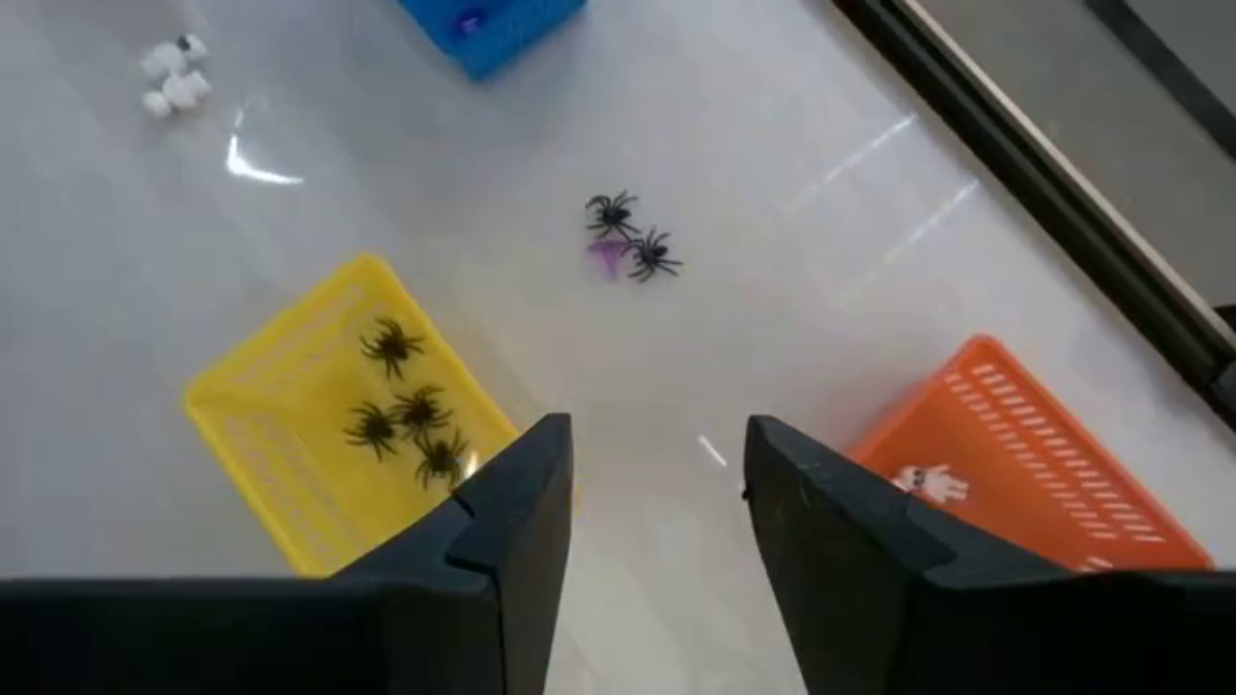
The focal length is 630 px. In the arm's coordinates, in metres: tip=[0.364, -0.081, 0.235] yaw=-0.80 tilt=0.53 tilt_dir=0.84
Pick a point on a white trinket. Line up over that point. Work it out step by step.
White trinket: at (927, 481)
Where the gripper would land: (651, 451)
Gap right in the picture ≈ 0.148 m
Gap up in the picture ≈ -0.016 m
Picture right, in the arm's axes = (cos(yaw), sin(yaw)) = (cos(-0.80), sin(-0.80)) = (0.697, -0.717)
Picture up, in the arm's axes = (-sin(yaw), cos(yaw)) = (0.717, 0.697)
Move = gap right × picture right + gap up × picture up = 0.148 × (0.697, -0.717) + (-0.016) × (0.717, 0.697) = (0.092, -0.117) m
New position = tip + move = (0.364, -0.081) + (0.092, -0.117) = (0.456, -0.198) m
Distance to move = √(0.092² + (-0.117)²) = 0.149 m
Lined up before moving (within 0.02 m)? 0.149 ≥ 0.02, so no
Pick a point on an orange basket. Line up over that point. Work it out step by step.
Orange basket: at (1005, 454)
Where the gripper would land: (651, 451)
Gap right in the picture ≈ 0.195 m
Gap up in the picture ≈ -0.001 m
Picture right, in the arm's axes = (cos(yaw), sin(yaw)) = (cos(-0.80), sin(-0.80)) = (0.697, -0.717)
Picture up, in the arm's axes = (-sin(yaw), cos(yaw)) = (0.717, 0.697)
Move = gap right × picture right + gap up × picture up = 0.195 × (0.697, -0.717) + (-0.001) × (0.717, 0.697) = (0.135, -0.141) m
New position = tip + move = (0.364, -0.081) + (0.135, -0.141) = (0.499, -0.222) m
Distance to move = √(0.135² + (-0.141)²) = 0.195 m
Lined up before moving (within 0.02 m)? 0.195 ≥ 0.02, so no
